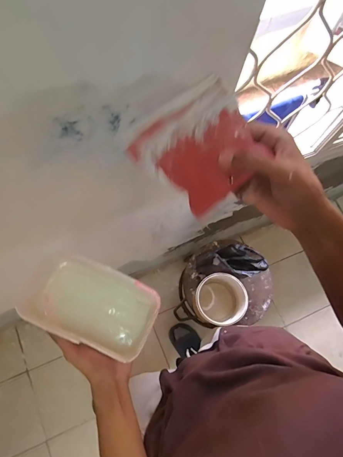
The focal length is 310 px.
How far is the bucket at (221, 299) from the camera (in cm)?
100.5
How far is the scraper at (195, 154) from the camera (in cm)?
30.2
